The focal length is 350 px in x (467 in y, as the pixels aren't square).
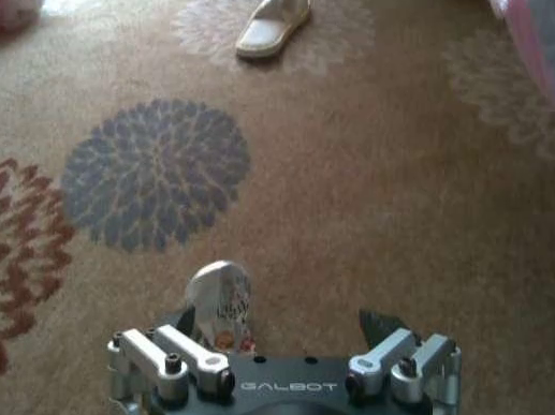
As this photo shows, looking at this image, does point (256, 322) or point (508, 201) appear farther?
point (508, 201)

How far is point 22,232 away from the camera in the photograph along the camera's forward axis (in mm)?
376

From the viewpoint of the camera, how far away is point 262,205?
41.3 centimetres

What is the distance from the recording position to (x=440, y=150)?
487 millimetres

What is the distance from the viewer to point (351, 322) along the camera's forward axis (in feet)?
1.065

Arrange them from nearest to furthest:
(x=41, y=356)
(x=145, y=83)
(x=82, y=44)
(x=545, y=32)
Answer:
(x=545, y=32)
(x=41, y=356)
(x=145, y=83)
(x=82, y=44)

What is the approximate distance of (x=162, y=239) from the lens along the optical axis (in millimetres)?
376

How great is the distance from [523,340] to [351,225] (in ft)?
0.561

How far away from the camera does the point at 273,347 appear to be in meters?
0.307

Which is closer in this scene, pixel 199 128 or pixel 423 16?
pixel 199 128

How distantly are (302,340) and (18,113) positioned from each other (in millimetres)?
507

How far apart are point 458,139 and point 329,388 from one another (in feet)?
1.524

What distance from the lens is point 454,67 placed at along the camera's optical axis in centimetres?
63.6

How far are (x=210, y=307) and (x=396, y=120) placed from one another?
37.2 cm

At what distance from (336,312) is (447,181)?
218mm

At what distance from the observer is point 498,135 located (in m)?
0.511

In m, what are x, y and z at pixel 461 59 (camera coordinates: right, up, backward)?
(0.337, 0.205, -0.657)

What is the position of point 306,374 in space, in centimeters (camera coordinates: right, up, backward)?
(1.0, -4.5, -12.6)

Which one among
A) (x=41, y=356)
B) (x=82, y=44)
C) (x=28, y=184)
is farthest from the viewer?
(x=82, y=44)

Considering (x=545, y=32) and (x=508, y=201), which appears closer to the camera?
(x=545, y=32)

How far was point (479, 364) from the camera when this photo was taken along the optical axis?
11.95 inches

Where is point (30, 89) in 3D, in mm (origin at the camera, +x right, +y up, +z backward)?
(-413, 148, -561)

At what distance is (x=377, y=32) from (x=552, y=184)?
1.293 ft
